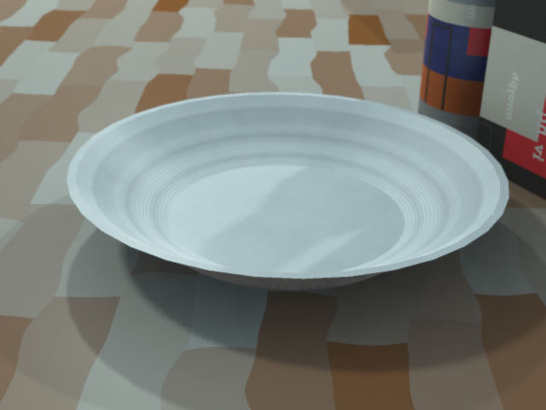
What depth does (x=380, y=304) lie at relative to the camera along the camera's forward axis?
0.899 feet

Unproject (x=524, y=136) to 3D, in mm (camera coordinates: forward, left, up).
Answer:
(346, -102, 28)

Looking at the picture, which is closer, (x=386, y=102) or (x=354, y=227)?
(x=354, y=227)

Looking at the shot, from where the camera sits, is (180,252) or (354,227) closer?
(180,252)

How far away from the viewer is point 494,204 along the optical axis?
287 millimetres

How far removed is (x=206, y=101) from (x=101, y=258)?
0.336 ft

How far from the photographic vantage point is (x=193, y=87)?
45.8cm

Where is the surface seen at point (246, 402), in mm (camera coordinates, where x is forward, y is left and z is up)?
(230, 7, -53)

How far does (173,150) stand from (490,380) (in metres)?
0.166

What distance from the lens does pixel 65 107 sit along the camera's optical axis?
0.427m

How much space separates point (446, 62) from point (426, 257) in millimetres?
154

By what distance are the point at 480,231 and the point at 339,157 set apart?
0.102 meters

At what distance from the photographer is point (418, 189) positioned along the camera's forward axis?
0.331 metres

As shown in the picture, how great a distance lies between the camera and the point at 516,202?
1.122 feet

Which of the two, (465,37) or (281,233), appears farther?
(465,37)

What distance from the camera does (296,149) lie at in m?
0.365

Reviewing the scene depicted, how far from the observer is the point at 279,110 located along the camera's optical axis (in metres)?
0.375
